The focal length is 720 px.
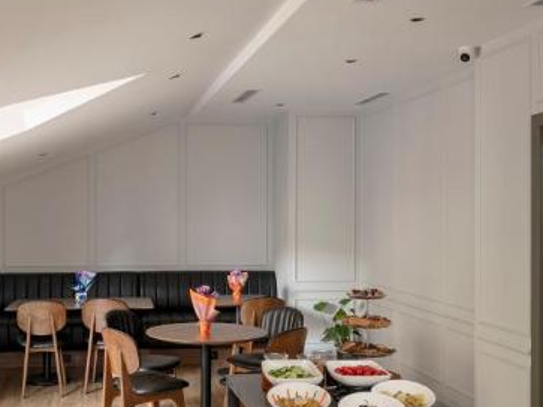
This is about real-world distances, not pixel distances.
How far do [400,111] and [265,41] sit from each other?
256 centimetres

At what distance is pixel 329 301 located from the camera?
833cm

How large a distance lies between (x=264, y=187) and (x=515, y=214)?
470 centimetres

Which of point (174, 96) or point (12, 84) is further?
point (174, 96)

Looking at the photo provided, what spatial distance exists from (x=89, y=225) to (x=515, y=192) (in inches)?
215

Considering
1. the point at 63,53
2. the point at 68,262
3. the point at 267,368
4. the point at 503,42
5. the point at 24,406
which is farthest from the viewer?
the point at 68,262

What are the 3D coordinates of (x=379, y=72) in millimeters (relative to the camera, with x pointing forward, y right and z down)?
(6150, 832, -1064)

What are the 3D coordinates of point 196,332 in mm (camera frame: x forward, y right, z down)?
(5625, -606, 1015)

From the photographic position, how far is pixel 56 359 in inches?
278

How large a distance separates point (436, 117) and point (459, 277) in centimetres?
142

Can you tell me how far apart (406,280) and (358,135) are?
1925 millimetres

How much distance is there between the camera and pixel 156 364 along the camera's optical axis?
5.92 m

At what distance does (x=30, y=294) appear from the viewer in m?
8.30

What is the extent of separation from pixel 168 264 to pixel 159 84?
3.63m

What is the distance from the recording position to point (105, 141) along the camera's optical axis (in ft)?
27.8

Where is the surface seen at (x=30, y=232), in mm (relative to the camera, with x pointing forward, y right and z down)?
(8684, -3029, 363)

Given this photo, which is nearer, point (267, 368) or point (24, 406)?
point (267, 368)

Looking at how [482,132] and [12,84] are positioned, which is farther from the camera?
[482,132]

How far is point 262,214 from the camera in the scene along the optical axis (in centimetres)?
937

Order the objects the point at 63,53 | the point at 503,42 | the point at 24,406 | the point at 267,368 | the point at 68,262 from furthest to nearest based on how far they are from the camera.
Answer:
1. the point at 68,262
2. the point at 24,406
3. the point at 503,42
4. the point at 63,53
5. the point at 267,368

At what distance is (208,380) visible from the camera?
18.2 feet

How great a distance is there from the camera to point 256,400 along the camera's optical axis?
9.87ft

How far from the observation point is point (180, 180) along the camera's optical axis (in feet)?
30.0
